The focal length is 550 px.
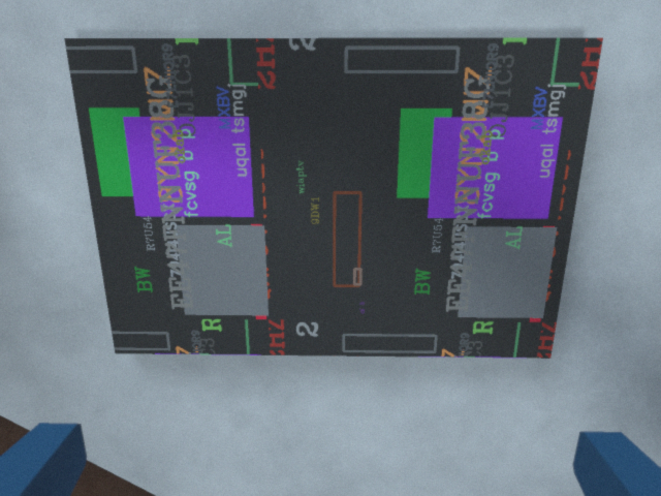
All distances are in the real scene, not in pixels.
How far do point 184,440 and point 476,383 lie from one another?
0.182m

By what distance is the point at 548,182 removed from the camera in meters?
0.261

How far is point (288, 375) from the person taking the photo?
32.4 centimetres

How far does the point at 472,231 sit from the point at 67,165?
0.681 feet

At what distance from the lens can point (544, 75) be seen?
24.4 centimetres

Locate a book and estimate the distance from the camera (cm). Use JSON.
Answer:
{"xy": [334, 191], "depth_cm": 26.4}

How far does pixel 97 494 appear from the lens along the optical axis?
0.653 m

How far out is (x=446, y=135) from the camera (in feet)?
0.833

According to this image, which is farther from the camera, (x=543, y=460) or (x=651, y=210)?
(x=543, y=460)

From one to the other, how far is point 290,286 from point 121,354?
0.384ft

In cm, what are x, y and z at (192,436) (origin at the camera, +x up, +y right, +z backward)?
(-11.7, -8.6, -34.1)

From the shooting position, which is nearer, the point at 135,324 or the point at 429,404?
the point at 135,324

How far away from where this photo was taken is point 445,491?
1.157 ft

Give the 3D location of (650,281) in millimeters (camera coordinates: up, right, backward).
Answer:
(-18, 173, -298)

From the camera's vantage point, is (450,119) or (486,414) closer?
(450,119)

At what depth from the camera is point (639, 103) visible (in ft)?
0.871

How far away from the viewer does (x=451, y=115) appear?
251 millimetres

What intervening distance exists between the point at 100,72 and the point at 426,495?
30.9 cm
